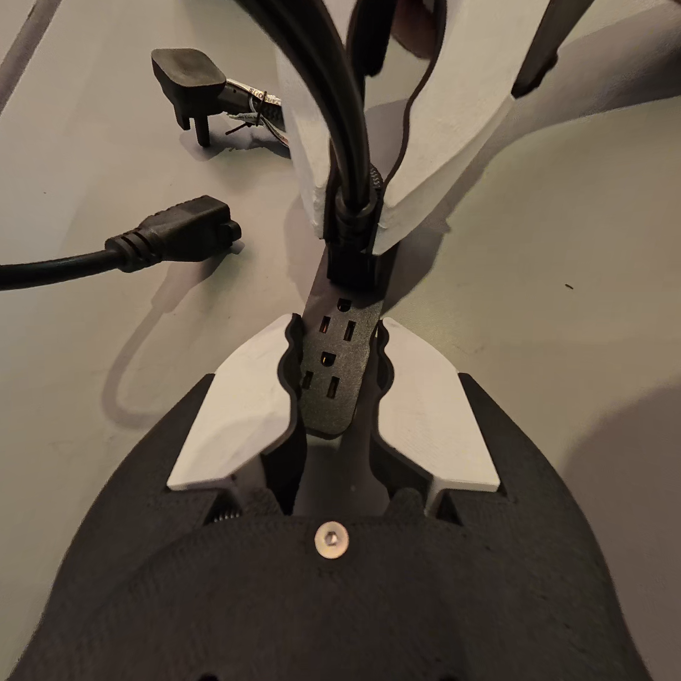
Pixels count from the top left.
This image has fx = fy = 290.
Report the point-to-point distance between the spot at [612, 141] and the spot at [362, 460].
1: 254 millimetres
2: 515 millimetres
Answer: 1
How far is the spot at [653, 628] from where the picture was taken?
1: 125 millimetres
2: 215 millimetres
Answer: 1
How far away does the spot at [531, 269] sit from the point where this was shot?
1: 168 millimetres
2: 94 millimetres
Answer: 1
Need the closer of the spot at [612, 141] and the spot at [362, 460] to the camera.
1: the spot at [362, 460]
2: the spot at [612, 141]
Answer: 1
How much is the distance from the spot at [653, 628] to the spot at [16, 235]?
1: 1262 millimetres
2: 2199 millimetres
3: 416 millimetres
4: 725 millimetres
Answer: 3
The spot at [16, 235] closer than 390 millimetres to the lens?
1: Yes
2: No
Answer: 1
